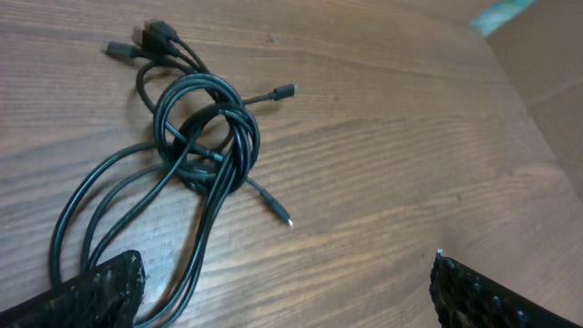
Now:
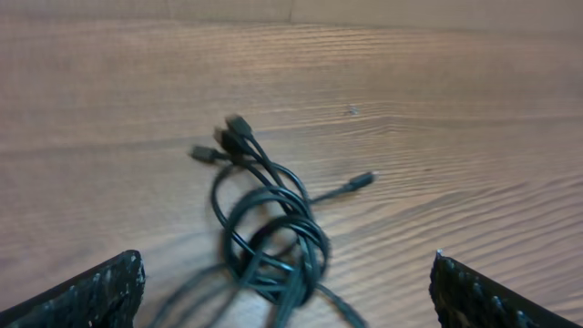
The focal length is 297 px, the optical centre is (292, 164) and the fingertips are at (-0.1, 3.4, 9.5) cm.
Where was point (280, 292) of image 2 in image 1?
[210, 180]
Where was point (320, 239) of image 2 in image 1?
[251, 126]
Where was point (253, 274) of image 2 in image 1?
[184, 160]
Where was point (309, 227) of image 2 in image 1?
[242, 115]
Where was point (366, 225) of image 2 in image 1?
[286, 137]
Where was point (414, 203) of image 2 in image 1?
[325, 123]
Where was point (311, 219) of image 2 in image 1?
[243, 109]
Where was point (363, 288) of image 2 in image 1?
[285, 187]
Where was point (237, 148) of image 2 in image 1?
[161, 49]
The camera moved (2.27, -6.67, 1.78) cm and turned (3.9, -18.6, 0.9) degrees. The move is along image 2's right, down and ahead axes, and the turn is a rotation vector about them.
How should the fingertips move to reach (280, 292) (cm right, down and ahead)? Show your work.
Match in image 1: (210, 180)
Lens distortion: small
Corrected for the turn = (210, 180) rotated by (-3.9, 18.6, -0.9) degrees = (309, 200)
Shift in y = 200 - 292 = -92 px
Pixels from centre = 200 - 164 = 36 px
Depth = (focal length * move down - pixels from centre * move ahead) / shift = (297 * (-6.67) - 36 * 1.78) / (-92) = (-1980.99 - 64.08) / (-92) = -2045.07 / (-92) = 22.2 cm
Right of the camera = (x - centre x) * depth / focal length = (280 - 292) * 22.2 / 297 = -0.9 cm
Down from the camera = (y - centre y) * depth / focal length = (292 - 164) * 22.2 / 297 = 9.6 cm
From the fingertips = (right, down, depth) - fingertips = (-0.9, 9.6, 22.2) - (-0.1, 3.4, 9.5) = (-0.8, 6.2, 12.7) cm
Between the fingers? no
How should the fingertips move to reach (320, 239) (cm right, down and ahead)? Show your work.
Match in image 1: (251, 126)
Lens distortion: small
Corrected for the turn = (251, 126) rotated by (-3.9, 18.6, -0.9) degrees = (348, 146)
Shift in y = 146 - 239 = -93 px
Pixels from centre = 146 - 164 = -18 px
Depth = (focal length * move down - pixels from centre * move ahead) / shift = (297 * (-6.67) - (-18) * 1.78) / (-93) = (-1980.99 - (-32.04)) / (-93) = -1948.95 / (-93) = 21.0 cm
Right of the camera = (x - centre x) * depth / focal length = (320 - 292) * 21.0 / 297 = 2.0 cm
Down from the camera = (y - centre y) * depth / focal length = (239 - 164) * 21.0 / 297 = 5.3 cm
From the fingertips = (right, down, depth) - fingertips = (2.0, 5.3, 21.0) - (-0.1, 3.4, 9.5) = (2.1, 1.9, 11.5) cm
Between the fingers? no
